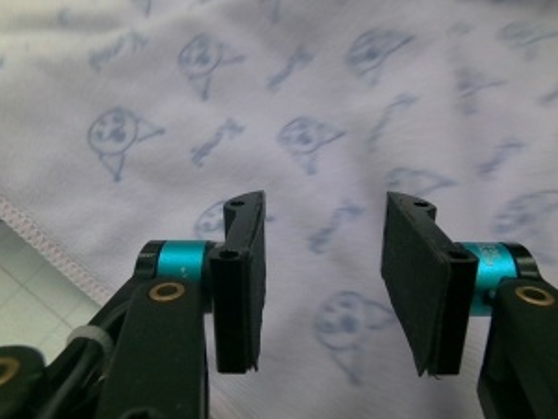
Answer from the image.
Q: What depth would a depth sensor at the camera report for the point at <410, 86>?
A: Maybe 20.3 centimeters.
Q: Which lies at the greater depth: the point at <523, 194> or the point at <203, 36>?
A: The point at <203, 36> is deeper.
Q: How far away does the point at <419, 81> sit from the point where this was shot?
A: Around 20.5 centimeters.
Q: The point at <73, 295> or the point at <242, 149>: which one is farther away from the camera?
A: The point at <242, 149> is the farther one.
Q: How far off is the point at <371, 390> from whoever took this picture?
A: Roughly 12.6 centimeters.
